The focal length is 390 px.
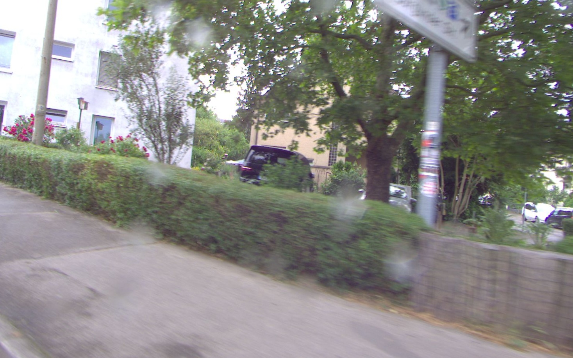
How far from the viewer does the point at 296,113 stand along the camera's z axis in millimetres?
8566

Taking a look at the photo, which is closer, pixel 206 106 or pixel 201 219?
pixel 201 219

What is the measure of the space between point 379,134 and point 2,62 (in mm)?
15935

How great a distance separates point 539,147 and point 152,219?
6746mm

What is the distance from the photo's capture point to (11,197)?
785 centimetres

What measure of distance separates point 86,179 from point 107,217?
80cm

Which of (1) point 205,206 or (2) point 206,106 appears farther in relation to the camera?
(2) point 206,106

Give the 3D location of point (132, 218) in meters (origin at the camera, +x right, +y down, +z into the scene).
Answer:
(-2.53, 0.62, 6.26)

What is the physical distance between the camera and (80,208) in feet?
24.3

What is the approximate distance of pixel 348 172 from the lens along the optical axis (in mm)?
25804

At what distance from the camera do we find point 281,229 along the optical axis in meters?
4.70

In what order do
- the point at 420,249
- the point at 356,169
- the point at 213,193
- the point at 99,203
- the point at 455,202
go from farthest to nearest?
the point at 356,169 > the point at 455,202 > the point at 99,203 > the point at 213,193 > the point at 420,249

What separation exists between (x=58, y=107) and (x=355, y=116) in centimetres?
1390

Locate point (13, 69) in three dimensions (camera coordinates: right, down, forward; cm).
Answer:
(-1106, -426, 1524)

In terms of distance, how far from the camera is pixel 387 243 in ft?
13.7

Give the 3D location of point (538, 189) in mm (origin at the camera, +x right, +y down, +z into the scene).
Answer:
(6631, 280, 10313)

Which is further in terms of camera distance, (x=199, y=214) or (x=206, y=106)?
(x=206, y=106)

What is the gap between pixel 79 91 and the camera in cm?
1616

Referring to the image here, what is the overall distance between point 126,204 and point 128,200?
1.23 ft

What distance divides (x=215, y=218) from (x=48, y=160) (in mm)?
5003

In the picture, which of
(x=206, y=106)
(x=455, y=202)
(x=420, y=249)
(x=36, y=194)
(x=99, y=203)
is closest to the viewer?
(x=420, y=249)

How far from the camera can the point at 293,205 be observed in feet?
14.8

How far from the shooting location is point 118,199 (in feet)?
20.9
